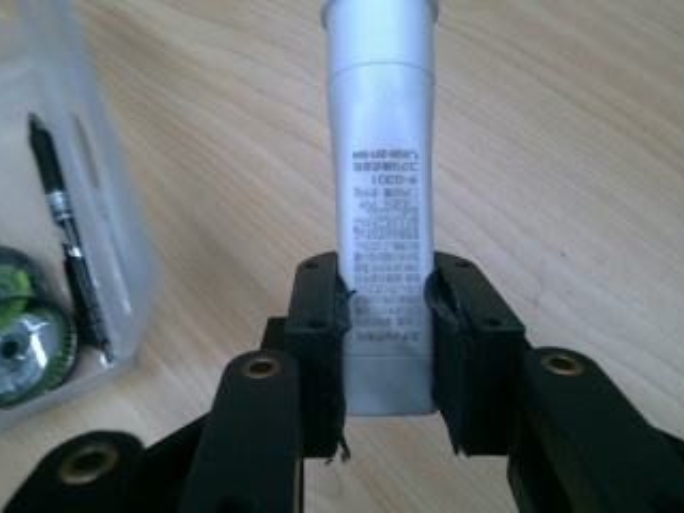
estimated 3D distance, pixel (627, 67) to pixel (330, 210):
18 centimeters
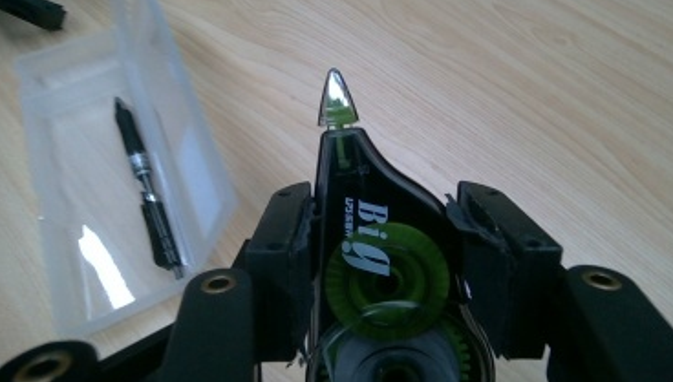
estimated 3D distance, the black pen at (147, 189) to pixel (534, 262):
25 centimeters
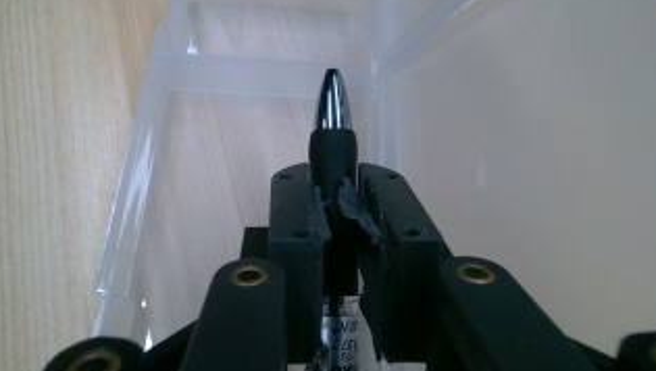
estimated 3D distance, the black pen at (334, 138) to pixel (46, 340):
10 centimeters
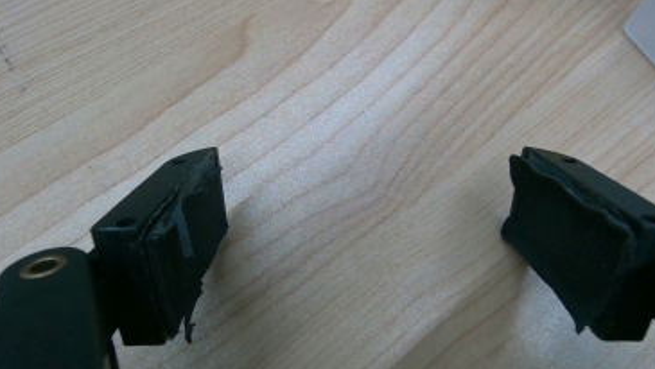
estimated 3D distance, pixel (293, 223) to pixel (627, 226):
7 centimeters
